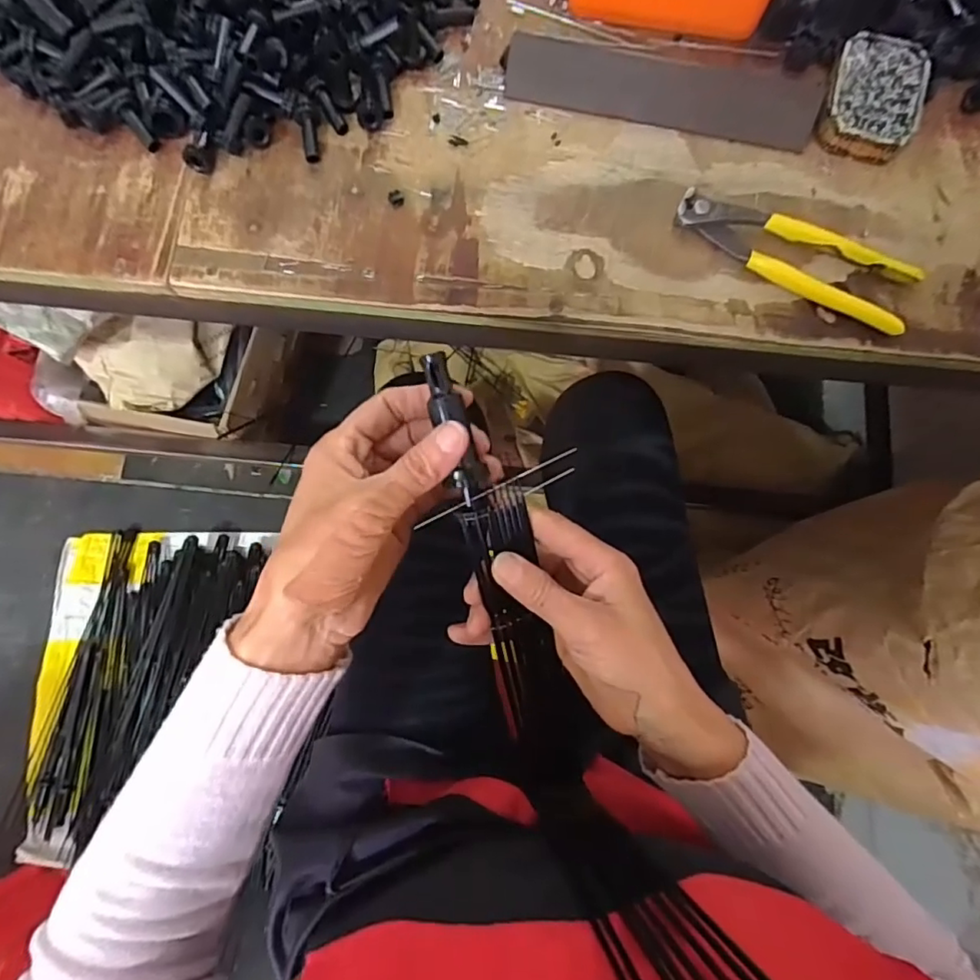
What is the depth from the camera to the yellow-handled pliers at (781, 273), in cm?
38.0
